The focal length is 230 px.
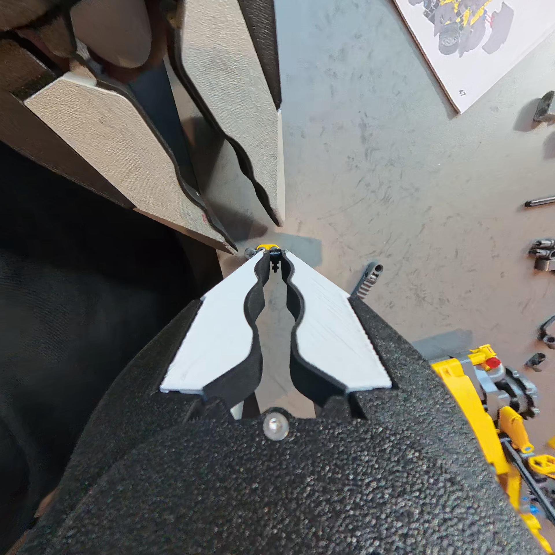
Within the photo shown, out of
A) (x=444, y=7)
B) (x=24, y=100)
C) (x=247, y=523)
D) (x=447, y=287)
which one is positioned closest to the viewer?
(x=247, y=523)

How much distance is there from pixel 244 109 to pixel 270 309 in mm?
124

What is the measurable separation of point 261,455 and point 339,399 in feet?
0.08

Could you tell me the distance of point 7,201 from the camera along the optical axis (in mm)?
134

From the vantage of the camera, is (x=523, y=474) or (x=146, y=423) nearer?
(x=146, y=423)

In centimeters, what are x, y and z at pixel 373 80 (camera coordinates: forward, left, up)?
(13.8, -5.7, 11.6)

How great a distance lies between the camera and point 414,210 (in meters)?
0.16

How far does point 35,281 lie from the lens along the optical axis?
133 millimetres

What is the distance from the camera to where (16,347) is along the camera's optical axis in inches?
4.78

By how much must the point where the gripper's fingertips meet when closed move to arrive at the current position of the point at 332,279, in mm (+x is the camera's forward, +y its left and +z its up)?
(19, -41, -15)

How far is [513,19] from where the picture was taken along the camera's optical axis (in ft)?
0.43

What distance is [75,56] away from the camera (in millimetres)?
73

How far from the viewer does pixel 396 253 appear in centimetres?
16.9

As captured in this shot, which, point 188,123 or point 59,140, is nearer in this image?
point 59,140

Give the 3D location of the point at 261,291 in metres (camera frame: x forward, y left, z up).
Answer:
(0.105, 0.007, -0.006)

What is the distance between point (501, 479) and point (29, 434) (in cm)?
30.1

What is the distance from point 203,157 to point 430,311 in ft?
0.65

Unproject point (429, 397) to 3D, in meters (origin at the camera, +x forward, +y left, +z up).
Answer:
(0.062, -0.040, -0.032)

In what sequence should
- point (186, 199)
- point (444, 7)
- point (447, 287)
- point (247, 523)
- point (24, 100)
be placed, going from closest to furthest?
point (247, 523) < point (24, 100) < point (186, 199) < point (444, 7) < point (447, 287)

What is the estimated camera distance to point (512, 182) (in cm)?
15.9

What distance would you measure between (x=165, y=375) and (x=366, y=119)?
0.561ft

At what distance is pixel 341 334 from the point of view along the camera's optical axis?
80mm

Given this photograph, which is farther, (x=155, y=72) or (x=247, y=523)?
(x=155, y=72)

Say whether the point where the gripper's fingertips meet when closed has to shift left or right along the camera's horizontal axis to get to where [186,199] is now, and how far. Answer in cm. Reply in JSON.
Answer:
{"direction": "left", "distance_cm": 4.0}

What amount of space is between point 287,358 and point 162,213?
0.14 meters

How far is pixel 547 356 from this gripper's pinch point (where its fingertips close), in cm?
24.2

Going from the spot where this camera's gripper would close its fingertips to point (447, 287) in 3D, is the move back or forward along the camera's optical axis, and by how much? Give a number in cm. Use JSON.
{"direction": "forward", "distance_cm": 2.6}
